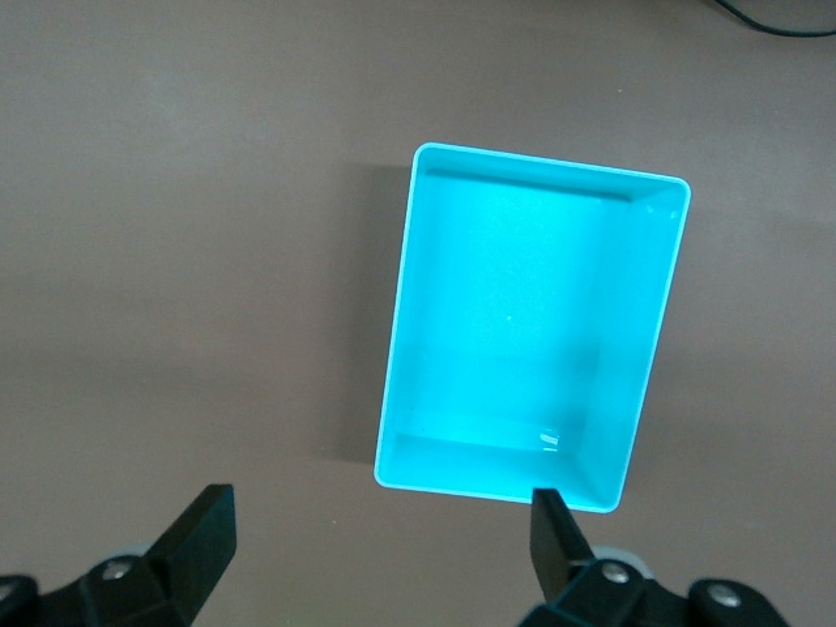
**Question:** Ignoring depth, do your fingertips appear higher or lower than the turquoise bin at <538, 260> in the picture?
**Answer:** lower

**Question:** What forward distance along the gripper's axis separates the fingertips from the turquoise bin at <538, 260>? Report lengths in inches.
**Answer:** 15.4 in

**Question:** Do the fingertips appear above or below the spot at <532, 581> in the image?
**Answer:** above

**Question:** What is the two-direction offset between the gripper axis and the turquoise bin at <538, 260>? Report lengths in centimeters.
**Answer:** 14.1 cm to the right, 7.4 cm up

